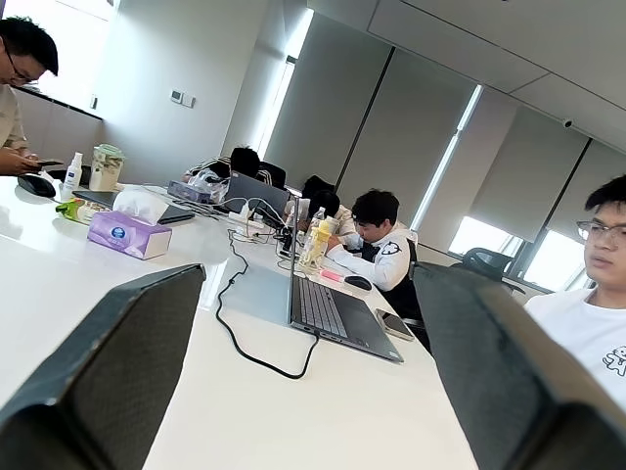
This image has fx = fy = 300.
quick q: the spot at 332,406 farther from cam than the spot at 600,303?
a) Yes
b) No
b
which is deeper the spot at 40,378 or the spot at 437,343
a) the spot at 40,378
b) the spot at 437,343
b
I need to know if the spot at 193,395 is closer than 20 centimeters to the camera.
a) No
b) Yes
a
